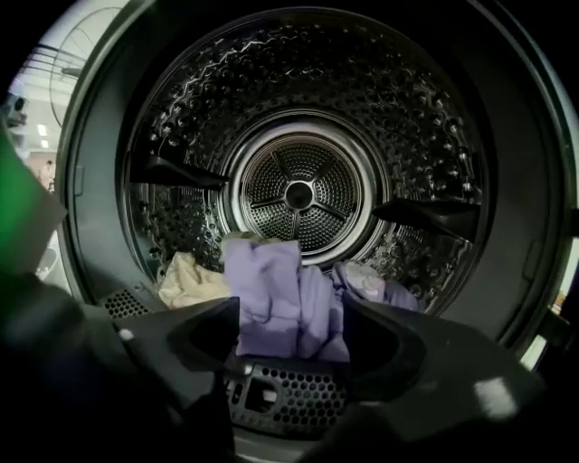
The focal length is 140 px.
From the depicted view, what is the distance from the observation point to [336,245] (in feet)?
1.481

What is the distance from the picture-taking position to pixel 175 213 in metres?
0.290

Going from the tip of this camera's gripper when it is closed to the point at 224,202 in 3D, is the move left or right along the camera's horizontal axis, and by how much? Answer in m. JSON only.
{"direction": "left", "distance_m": 0.220}

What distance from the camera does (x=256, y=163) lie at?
436 mm

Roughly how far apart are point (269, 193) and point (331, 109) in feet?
1.142

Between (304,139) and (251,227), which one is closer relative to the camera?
(304,139)

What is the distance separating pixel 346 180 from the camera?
410 mm

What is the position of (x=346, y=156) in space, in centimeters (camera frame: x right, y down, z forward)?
(19.0, -24.3, 39.0)

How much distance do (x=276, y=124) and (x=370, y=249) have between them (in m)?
0.512

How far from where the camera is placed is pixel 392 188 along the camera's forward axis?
0.357 m

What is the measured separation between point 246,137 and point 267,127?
7.7 cm

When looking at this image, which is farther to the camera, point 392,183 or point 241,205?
point 241,205

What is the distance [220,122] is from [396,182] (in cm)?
55.7

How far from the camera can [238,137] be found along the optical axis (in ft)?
1.292

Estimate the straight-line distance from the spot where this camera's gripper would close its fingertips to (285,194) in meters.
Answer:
0.391

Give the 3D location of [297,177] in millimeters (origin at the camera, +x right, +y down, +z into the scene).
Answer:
(30, -181, 436)

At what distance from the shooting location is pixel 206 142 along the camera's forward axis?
0.326m

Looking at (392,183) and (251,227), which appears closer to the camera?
(392,183)

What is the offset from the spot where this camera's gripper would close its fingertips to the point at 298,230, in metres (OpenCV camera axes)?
(0.042, -0.060, 0.366)

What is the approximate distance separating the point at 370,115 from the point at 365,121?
24mm

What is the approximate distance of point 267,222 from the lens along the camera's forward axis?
485mm

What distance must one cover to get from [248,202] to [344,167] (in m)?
0.346

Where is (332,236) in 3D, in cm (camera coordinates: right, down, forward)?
(15.1, 1.5, 45.3)

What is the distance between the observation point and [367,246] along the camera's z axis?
0.412 metres
